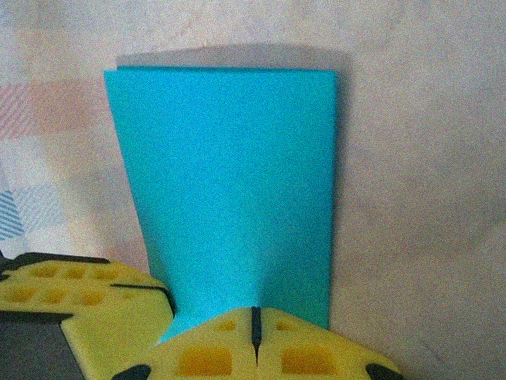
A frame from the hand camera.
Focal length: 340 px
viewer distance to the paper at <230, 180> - 0.087 metres
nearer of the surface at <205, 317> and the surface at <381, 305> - the surface at <381, 305>
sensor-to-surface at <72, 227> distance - 0.261 metres
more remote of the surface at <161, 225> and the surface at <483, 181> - the surface at <161, 225>
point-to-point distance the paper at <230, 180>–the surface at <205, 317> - 0.061 metres
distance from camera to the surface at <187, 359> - 0.069 metres
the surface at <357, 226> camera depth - 0.064 metres
